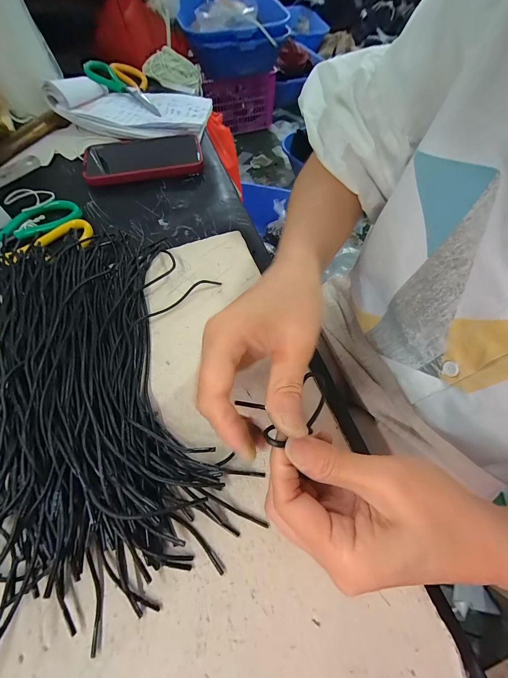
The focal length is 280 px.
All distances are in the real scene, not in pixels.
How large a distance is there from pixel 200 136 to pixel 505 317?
486mm

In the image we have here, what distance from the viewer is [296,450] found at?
151 millimetres

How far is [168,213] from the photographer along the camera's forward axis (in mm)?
377

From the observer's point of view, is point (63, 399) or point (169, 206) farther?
point (169, 206)

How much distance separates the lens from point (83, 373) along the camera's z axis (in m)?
0.23

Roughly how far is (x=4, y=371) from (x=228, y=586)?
9.01 inches

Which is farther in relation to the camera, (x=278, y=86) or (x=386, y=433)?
(x=278, y=86)

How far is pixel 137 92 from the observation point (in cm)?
49.5

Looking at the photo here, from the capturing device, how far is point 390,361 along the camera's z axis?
0.28m

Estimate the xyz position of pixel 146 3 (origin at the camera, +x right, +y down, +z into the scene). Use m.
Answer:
(-0.473, -1.472, 1.250)

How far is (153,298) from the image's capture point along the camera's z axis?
288mm

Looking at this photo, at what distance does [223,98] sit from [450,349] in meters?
2.27

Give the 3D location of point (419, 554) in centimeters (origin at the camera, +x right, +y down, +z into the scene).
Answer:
(7.1, 9.3, 12.2)

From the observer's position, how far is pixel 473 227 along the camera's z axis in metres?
0.20

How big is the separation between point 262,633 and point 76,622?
0.376ft

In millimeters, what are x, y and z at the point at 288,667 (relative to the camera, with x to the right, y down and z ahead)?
(20, 195, 169)

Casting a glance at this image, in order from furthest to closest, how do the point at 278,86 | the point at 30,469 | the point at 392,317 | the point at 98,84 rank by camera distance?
1. the point at 278,86
2. the point at 98,84
3. the point at 392,317
4. the point at 30,469

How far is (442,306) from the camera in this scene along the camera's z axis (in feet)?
0.74

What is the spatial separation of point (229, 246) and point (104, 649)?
333 millimetres

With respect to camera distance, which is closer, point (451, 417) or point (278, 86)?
point (451, 417)

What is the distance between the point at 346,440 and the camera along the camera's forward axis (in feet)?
0.75

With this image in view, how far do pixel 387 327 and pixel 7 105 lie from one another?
2.238 ft

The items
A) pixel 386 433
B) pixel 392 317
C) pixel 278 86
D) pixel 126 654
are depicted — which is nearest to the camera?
pixel 126 654
